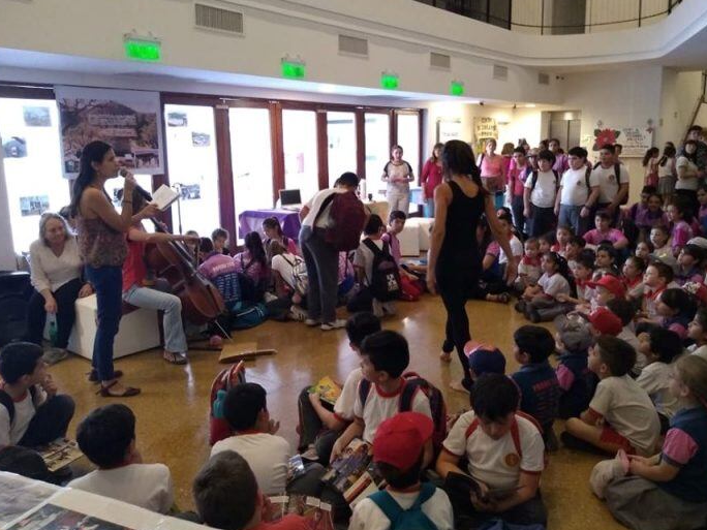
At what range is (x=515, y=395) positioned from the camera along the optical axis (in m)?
2.27

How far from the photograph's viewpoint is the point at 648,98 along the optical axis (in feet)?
37.2

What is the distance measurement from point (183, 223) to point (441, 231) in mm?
4955

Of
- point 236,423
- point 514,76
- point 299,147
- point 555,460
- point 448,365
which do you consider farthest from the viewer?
point 514,76

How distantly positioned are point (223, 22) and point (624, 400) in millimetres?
4981

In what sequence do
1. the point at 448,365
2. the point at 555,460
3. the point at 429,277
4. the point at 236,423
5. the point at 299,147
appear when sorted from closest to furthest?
the point at 236,423 → the point at 555,460 → the point at 429,277 → the point at 448,365 → the point at 299,147

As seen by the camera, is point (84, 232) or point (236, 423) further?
point (84, 232)

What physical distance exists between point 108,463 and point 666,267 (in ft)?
13.3

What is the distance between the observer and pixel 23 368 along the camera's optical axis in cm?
271

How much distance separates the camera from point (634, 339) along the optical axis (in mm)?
3798

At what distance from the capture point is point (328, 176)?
374 inches

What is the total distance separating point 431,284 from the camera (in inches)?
144

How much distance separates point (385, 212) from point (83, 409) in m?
5.65

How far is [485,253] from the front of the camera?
252 inches

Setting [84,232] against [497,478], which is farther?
[84,232]

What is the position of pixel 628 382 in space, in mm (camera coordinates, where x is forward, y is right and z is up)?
(2865, 1341, -573)

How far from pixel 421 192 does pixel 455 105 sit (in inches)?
91.3

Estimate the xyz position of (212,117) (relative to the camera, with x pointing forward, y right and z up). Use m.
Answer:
(7.72, -1.82, 1.91)

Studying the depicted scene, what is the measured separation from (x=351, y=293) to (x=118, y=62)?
296cm

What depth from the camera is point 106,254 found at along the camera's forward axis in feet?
12.1

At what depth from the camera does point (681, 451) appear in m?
2.36

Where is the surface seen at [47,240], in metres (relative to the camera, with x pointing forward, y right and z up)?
(4.63, -2.35, 0.19)

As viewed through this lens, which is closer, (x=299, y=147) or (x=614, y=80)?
(x=299, y=147)
